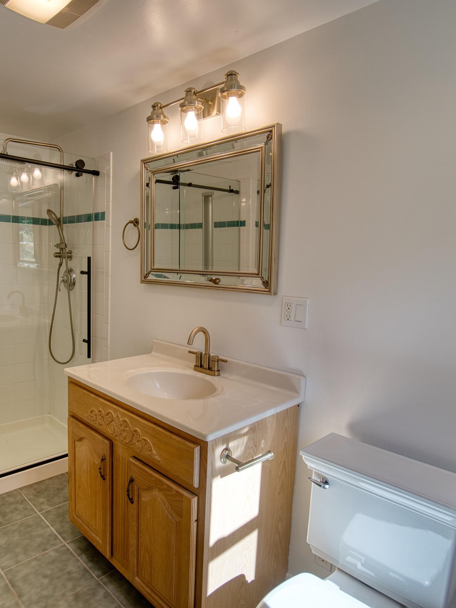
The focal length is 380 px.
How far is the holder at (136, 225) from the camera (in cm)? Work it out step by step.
Edge pixels: (131, 219), (131, 250)
True size ≈ 18.5 cm
Size in the image = 250 - 219 = 31 px
Distance = focal length · true size / size in the image = 380 · 18.5 / 31 = 226.8 cm
